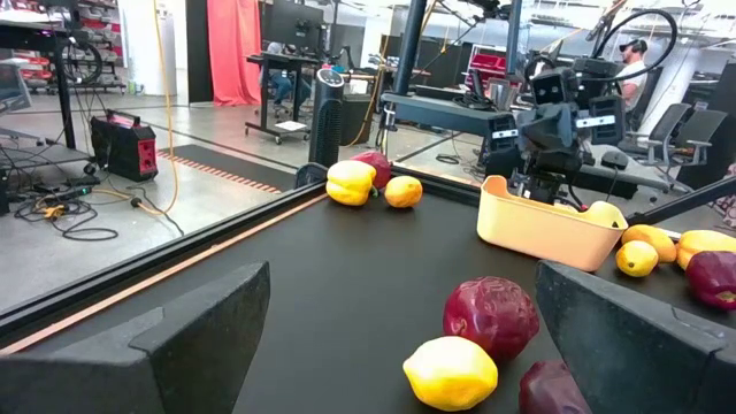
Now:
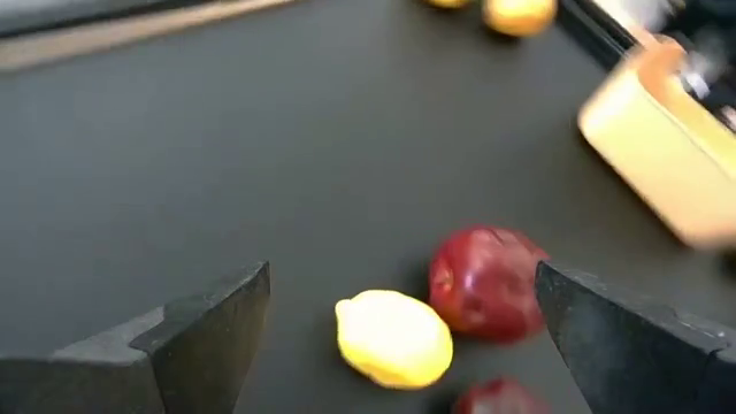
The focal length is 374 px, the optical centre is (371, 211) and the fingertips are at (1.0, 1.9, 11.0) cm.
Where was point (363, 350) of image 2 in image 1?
[435, 380]
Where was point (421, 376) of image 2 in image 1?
[486, 376]
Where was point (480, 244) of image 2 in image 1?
[467, 289]
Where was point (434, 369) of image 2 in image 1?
[489, 368]
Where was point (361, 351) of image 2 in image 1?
[434, 384]
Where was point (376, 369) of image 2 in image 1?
[452, 389]
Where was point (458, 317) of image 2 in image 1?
[482, 339]
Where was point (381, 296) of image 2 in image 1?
[428, 343]
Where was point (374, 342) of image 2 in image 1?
[441, 366]
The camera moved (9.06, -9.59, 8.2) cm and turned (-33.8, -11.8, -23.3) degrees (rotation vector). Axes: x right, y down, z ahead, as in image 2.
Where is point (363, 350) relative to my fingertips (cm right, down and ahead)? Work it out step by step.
Match in image 1: (435, 380)
Lens distortion: small
Corrected for the turn = (435, 380) rotated by (33.8, 11.8, 23.3) degrees = (482, 182)
Disparity in y = 182 - 350 = -168 px
Pixels from centre = 182 - 211 = -29 px
Depth = (focal length * move down - pixels from centre * move ahead) / disparity = (374 * (-9.59) - (-29) * 8.2) / (-168) = (-3586.66 - (-237.8)) / (-168) = -3348.86 / (-168) = 19.9 cm
Right of the camera = (x - centre x) * depth / focal length = (363 - 371) * 19.9 / 374 = -0.4 cm
Down from the camera = (y - centre y) * depth / focal length = (350 - 211) * 19.9 / 374 = 7.4 cm
From the fingertips = (right, down, depth) - fingertips = (-0.4, 7.4, 19.9) - (1.0, 1.9, 11.0) = (-1.4, 5.5, 8.9) cm
Between the fingers? no
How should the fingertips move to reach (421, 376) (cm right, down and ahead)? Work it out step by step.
Match in image 1: (486, 376)
Lens distortion: small
Corrected for the turn = (486, 376) rotated by (33.8, 11.8, 23.3) degrees = (529, 200)
Disparity in y = 200 - 376 = -176 px
Pixels from centre = 200 - 211 = -11 px
Depth = (focal length * move down - pixels from centre * move ahead) / disparity = (374 * (-9.59) - (-11) * 8.2) / (-176) = (-3586.66 - (-90.2)) / (-176) = -3496.46 / (-176) = 19.9 cm
Right of the camera = (x - centre x) * depth / focal length = (421 - 371) * 19.9 / 374 = 2.7 cm
Down from the camera = (y - centre y) * depth / focal length = (376 - 211) * 19.9 / 374 = 8.8 cm
From the fingertips = (right, down, depth) - fingertips = (2.7, 8.8, 19.9) - (1.0, 1.9, 11.0) = (1.7, 6.9, 8.9) cm
Between the fingers? no
